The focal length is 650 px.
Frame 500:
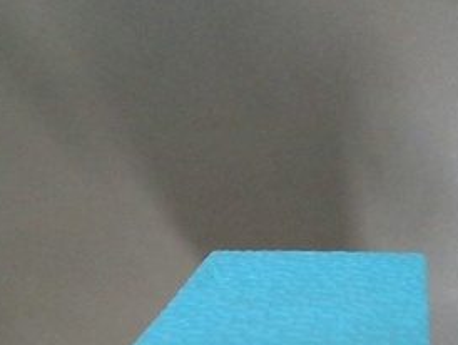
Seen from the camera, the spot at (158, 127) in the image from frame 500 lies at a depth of 266 mm.
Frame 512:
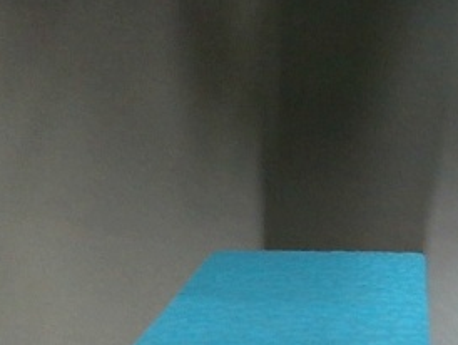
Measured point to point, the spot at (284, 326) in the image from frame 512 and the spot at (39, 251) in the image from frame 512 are 176 mm apart.
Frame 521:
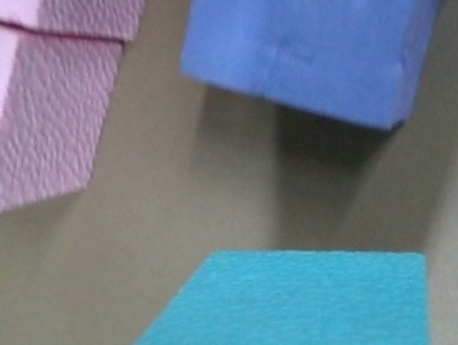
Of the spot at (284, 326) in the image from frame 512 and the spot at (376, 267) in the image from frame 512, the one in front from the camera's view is the spot at (284, 326) in the image from frame 512.
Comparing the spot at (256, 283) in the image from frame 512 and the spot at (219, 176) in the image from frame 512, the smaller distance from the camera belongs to the spot at (256, 283) in the image from frame 512.
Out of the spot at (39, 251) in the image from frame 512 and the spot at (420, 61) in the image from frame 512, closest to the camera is the spot at (420, 61) in the image from frame 512.
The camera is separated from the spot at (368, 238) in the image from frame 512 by 230 mm.
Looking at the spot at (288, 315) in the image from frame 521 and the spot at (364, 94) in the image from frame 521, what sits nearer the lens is the spot at (288, 315) in the image from frame 521.
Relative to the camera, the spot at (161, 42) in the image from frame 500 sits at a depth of 261 mm.
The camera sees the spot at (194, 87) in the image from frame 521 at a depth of 252 mm.
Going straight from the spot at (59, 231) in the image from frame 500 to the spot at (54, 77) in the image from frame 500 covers 64 mm.
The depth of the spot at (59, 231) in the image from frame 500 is 286 mm.
